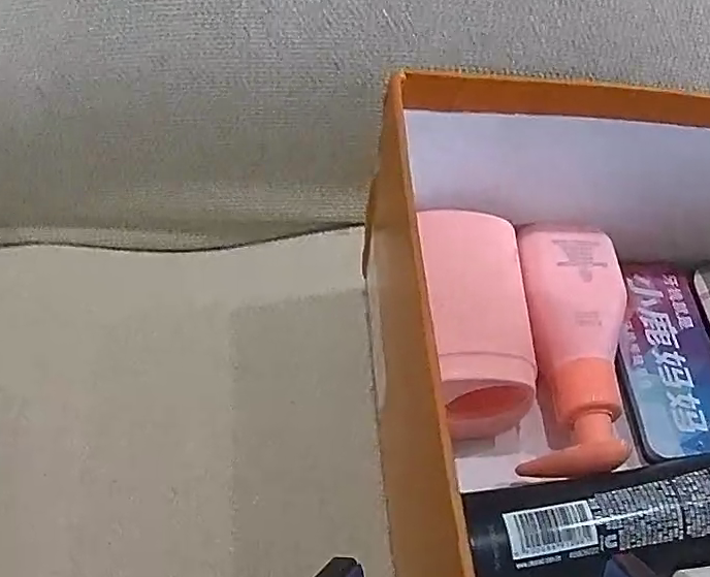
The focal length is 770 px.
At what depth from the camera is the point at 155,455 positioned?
261mm

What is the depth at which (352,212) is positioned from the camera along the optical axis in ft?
1.150

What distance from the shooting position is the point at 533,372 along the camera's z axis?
0.824 feet

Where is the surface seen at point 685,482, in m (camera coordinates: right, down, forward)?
(0.112, 0.065, 0.238)

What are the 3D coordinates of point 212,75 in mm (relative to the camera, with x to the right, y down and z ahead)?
(-62, -89, 309)

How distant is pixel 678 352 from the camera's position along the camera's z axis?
10.98 inches

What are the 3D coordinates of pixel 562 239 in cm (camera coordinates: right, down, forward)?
(7.8, -1.9, 28.5)

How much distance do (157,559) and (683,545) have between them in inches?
7.01

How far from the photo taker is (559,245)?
0.283 meters

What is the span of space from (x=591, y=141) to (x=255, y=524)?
17.9 centimetres

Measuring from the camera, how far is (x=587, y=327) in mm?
268

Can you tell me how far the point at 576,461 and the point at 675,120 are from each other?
129mm

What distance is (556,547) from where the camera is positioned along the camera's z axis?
0.740 feet

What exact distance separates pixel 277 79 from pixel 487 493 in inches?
7.44

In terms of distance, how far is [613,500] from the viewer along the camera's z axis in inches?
9.25

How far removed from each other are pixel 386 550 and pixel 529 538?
0.165 ft

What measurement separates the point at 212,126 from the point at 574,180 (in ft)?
0.502

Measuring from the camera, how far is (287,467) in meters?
0.262
